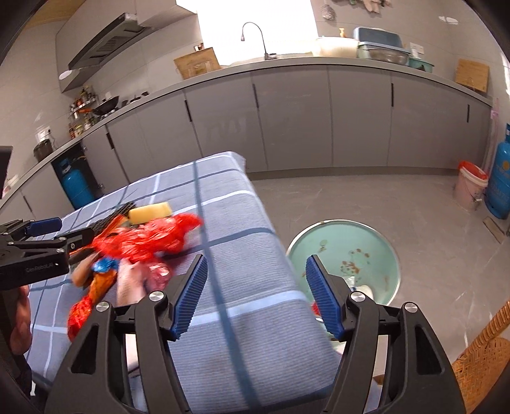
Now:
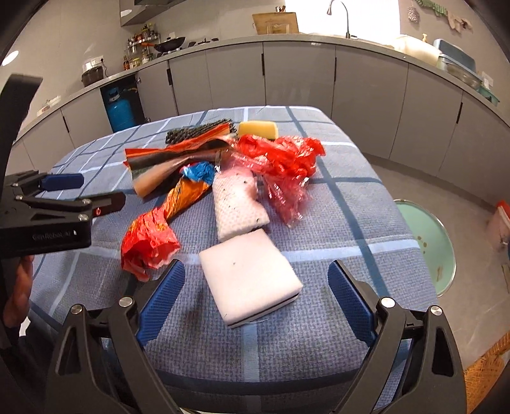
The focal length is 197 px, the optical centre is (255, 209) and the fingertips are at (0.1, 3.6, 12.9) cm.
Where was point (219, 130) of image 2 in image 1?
[116, 222]
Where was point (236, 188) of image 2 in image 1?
[125, 276]
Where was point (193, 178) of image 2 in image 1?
[102, 271]
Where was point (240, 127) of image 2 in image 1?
[130, 216]
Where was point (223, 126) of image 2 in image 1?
[118, 218]
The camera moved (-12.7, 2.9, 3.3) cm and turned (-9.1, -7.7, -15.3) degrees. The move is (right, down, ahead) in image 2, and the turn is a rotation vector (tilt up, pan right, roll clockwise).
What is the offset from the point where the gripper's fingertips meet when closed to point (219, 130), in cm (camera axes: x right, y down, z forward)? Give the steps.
In image 1: (116, 222)
Lens distortion: too large to triangulate
Estimated depth ≈ 24.2 cm
Right of the camera ≈ -4.8 cm
Down from the camera ≈ -10.3 cm
From the fingertips = (right, down, depth) − fingertips = (-4.8, -10.3, 24.2) − (0.1, 3.6, 12.9) = (-4.9, -13.9, 11.3) cm
Would the fingertips close on that exact spot? no
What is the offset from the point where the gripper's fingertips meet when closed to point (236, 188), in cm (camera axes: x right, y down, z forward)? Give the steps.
In image 1: (125, 276)
Lens distortion: too large to triangulate
Estimated depth ≈ 19.4 cm
Right of the camera = (x − centre x) × depth ÷ focal length = (236 − 255) × 19.4 ÷ 197 = -1.9 cm
Down from the camera = (y − centre y) × depth ÷ focal length = (188 − 209) × 19.4 ÷ 197 = -2.1 cm
From the fingertips = (right, down, depth) − fingertips = (-1.9, -2.1, 19.4) − (0.1, 3.6, 12.9) = (-2.0, -5.7, 6.5) cm
Would the fingertips close on that exact spot? no
